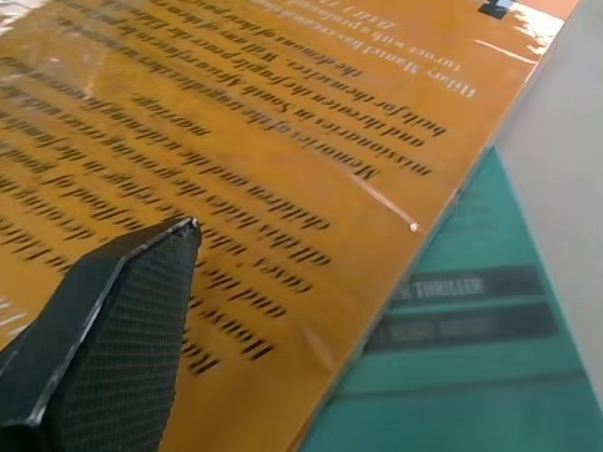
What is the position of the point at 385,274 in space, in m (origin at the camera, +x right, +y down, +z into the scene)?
(0.017, 0.010, 0.118)

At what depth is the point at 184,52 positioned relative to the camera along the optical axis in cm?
16.1

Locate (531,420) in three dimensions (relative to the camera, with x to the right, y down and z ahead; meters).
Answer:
(0.048, 0.041, 0.122)

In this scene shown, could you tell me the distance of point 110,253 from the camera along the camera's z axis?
7.9 cm

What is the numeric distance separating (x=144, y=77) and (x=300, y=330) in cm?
8.4

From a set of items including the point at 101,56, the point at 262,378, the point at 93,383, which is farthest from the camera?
the point at 101,56

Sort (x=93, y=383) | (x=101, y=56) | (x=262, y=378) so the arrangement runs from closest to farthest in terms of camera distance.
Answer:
(x=93, y=383) → (x=262, y=378) → (x=101, y=56)

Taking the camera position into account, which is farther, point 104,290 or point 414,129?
point 414,129

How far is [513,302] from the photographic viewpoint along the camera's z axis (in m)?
0.14

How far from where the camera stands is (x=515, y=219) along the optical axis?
161mm

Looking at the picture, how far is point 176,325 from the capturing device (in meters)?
0.09

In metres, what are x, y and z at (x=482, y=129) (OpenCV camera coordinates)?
(0.046, -0.025, 0.145)

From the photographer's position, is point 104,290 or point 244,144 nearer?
point 104,290

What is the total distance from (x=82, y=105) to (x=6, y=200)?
32 millimetres

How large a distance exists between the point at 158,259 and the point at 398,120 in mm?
82

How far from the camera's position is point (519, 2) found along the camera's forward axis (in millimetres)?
182

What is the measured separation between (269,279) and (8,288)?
4.9 cm

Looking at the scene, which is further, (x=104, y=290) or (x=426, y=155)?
(x=426, y=155)

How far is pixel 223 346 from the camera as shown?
0.11 meters

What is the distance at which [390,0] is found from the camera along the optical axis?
0.590ft

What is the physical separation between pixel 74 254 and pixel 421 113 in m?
0.09

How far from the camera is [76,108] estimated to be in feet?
0.48
